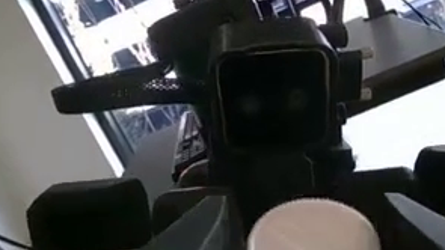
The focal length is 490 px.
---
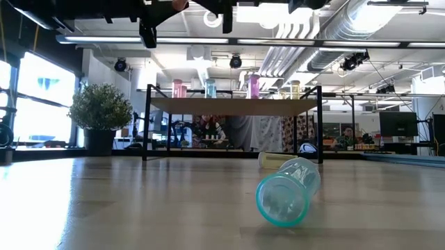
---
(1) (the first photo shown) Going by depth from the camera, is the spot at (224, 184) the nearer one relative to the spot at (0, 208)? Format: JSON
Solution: {"result": true}
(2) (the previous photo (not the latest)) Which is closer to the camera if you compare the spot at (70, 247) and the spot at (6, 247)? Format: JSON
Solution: {"result": "spot at (70, 247)"}
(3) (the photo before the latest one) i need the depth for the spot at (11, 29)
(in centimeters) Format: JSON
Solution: {"result_cm": 313.7}
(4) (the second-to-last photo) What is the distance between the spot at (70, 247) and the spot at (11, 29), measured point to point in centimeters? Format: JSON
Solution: {"result_cm": 326.6}
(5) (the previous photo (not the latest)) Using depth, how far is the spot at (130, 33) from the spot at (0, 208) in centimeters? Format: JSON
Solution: {"result_cm": 148.5}
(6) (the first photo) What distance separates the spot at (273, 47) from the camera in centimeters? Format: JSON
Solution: {"result_cm": 18.4}
